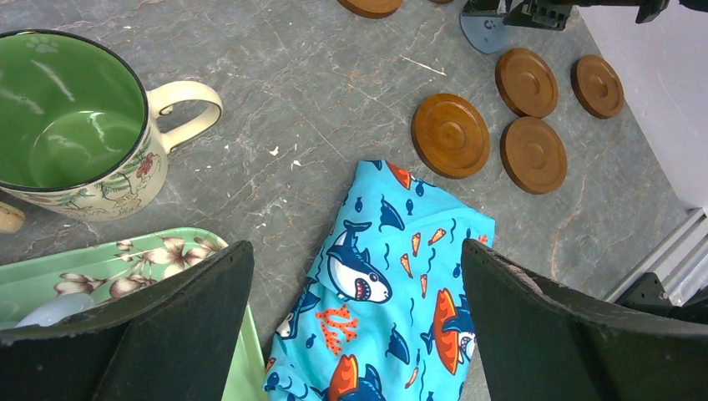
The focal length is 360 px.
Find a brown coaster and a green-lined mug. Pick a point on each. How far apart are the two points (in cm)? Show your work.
Brown coaster: pixel (448, 127), depth: about 44.7 cm
Green-lined mug: pixel (84, 145), depth: about 29.9 cm
Offset across the image: about 34.4 cm
Depth offset = 44.7 - 29.9 = 14.8 cm
Total distance = sqrt(offset across the image^2 + depth offset^2) = sqrt(34.4^2 + 14.8^2) = 37.4 cm
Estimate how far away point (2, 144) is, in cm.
23.9
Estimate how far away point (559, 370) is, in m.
0.07
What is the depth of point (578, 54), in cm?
59.3
